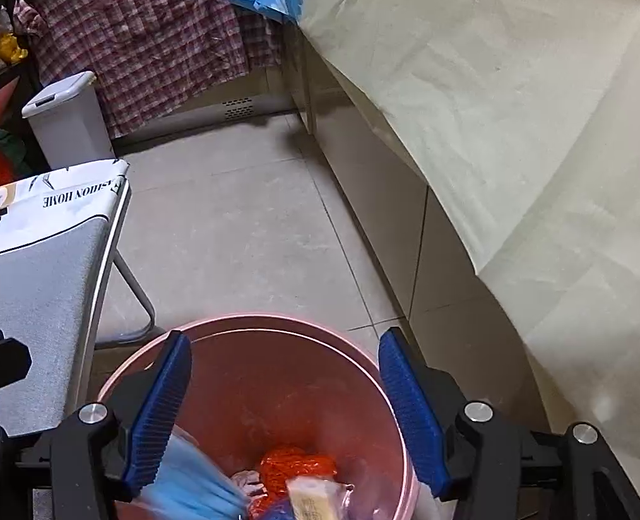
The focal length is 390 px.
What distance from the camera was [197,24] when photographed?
37.98 inches

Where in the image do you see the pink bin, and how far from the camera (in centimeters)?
(258, 334), 32.7 centimeters

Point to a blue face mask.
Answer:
(193, 491)

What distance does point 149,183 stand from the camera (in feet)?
3.38

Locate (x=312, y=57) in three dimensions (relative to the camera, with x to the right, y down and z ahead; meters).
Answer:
(-0.009, -0.420, 0.728)

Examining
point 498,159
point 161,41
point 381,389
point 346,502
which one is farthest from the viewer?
point 161,41

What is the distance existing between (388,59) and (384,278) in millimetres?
532

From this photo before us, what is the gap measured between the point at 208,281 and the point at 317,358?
1.585 ft

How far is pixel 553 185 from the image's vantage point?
88mm

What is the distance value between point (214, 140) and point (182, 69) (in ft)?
0.85

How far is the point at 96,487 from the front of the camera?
52 mm

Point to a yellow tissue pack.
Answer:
(314, 505)

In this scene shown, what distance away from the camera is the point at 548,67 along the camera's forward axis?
0.310 ft

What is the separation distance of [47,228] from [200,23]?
89.7cm

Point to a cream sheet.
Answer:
(567,81)

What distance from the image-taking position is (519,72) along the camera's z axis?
0.11 m

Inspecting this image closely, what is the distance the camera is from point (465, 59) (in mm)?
141

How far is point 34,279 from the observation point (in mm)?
308

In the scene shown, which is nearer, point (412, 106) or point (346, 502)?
point (412, 106)

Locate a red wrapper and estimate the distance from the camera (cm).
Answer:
(294,464), 41.7 cm

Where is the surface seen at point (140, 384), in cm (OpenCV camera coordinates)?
(-4.4, 3.2, 8.6)

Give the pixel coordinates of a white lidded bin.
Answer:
[67, 120]

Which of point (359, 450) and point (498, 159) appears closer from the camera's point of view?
point (498, 159)
